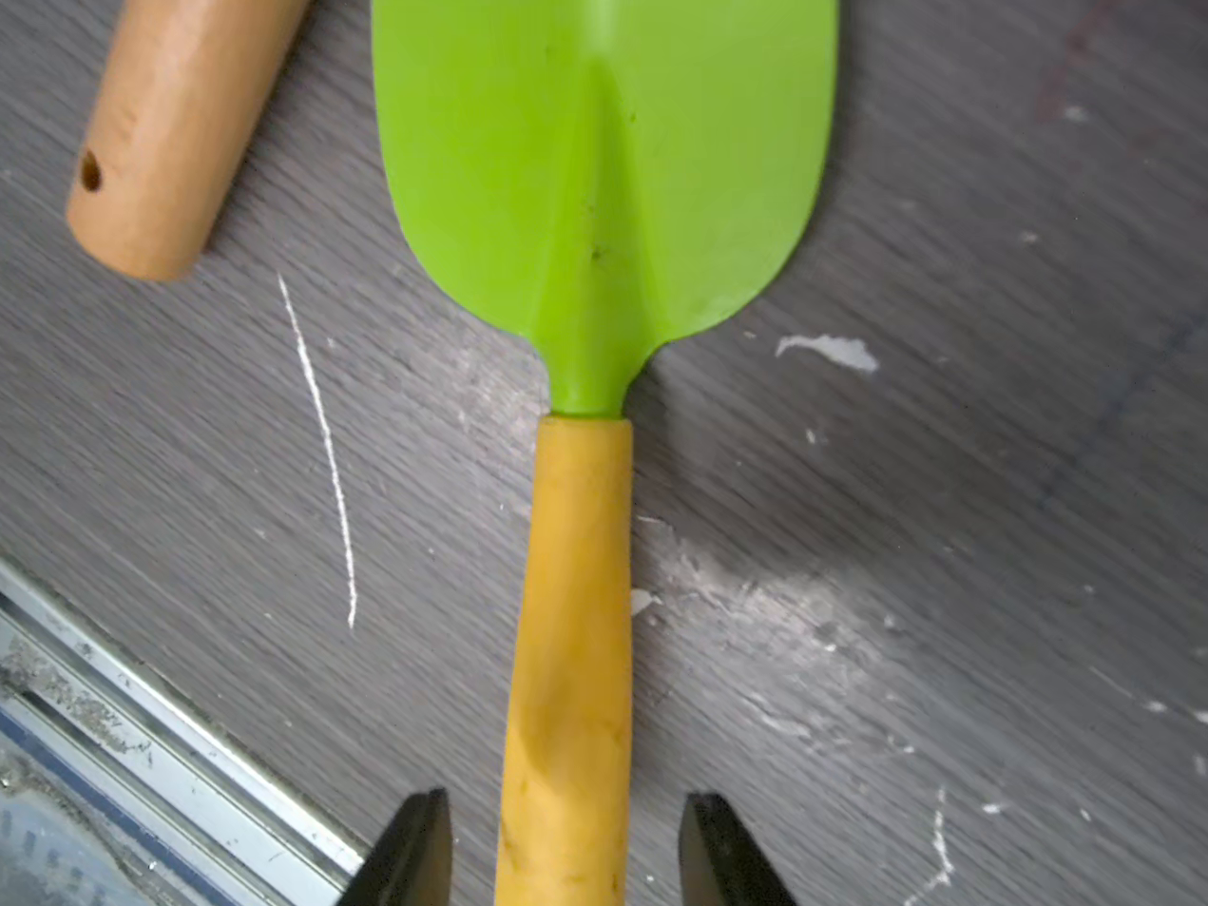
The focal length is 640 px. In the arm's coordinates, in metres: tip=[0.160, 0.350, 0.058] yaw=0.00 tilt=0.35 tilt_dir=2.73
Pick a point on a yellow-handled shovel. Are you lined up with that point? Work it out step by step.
Yellow-handled shovel: pixel (566, 674)
Going straight down, the gripper lands at: (607, 755)
Error right in the picture ≈ -0.007 m
Error up in the picture ≈ 0.012 m
Picture right, in the arm's axes = (cos(yaw), sin(yaw)) = (cos(0.00), sin(0.00)) = (1.000, 0.000)
Picture up, in the arm's axes = (-sin(yaw), cos(yaw)) = (0.000, 1.000)
Move = error right · picture right + error up · picture up = -0.007 · (1.000, 0.000) + 0.012 · (0.000, 1.000) = (-0.007, 0.012) m
New position = tip + move = (0.160, 0.350) + (-0.007, 0.012) = (0.153, 0.362) m
Length of the move = √((-0.007)² + 0.012²) = 0.014 m
Lined up (within 0.02 m)? 0.014 < 0.02, so yes
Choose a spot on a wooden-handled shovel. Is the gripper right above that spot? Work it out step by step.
Wooden-handled shovel: pixel (193, 82)
Going straight down, the gripper lands at: (607, 755)
Error right in the picture ≈ -0.074 m
Error up in the picture ≈ 0.099 m
Picture right, in the arm's axes = (cos(yaw), sin(yaw)) = (cos(0.00), sin(0.00)) = (1.000, 0.000)
Picture up, in the arm's axes = (-sin(yaw), cos(yaw)) = (0.000, 1.000)
Move = error right · picture right + error up · picture up = -0.074 · (1.000, 0.000) + 0.099 · (0.000, 1.000) = (-0.074, 0.099) m
New position = tip + move = (0.160, 0.350) + (-0.074, 0.099) = (0.086, 0.449) m
Length of the move = √((-0.074)² + 0.099²) = 0.124 m
Lined up (within 0.02 m)? 0.124 ≥ 0.02, so no
